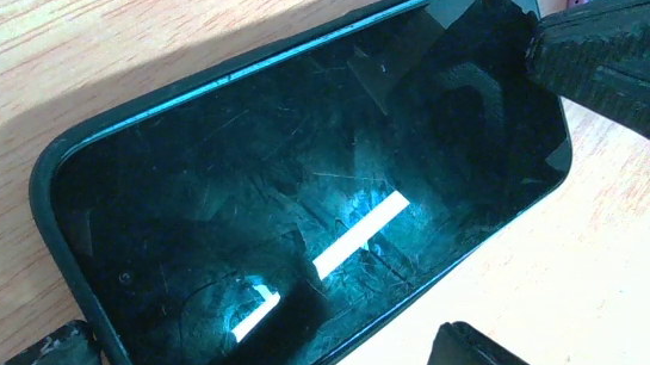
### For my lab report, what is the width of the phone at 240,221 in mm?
77 mm

